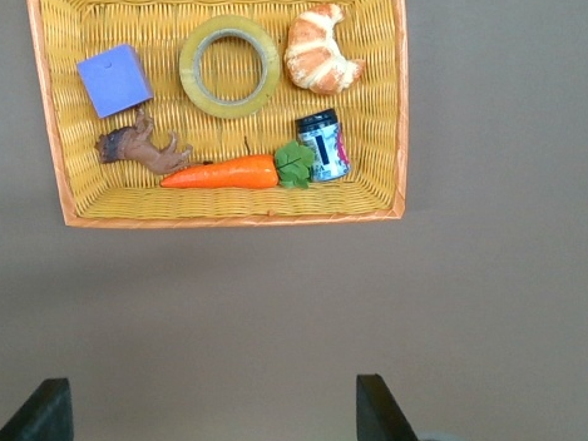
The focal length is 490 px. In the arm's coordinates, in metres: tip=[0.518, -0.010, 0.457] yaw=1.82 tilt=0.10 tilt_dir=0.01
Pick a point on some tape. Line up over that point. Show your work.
Tape: pixel (223, 26)
Spot straight below the gripper: (242, 181)
Error right in the image: about -0.017 m
Error up in the image: about 0.175 m
Image right, in the arm's axes = (cos(yaw), sin(yaw)) = (cos(1.82), sin(1.82)) = (-0.247, 0.969)
Image up, in the arm's axes = (-sin(yaw), cos(yaw)) = (-0.969, -0.247)
Move = error right * image right + error up * image up = -0.017 * (-0.247, 0.969) + 0.175 * (-0.969, -0.247) = (-0.165, -0.060) m
Goal = tip + move = (0.518, -0.010) + (-0.165, -0.060) = (0.353, -0.070) m
Length of the move = sqrt((-0.165)^2 + (-0.060)^2) = 0.176 m
Lined up to begin with (within 0.02 m)? 0.176 >= 0.02, so no
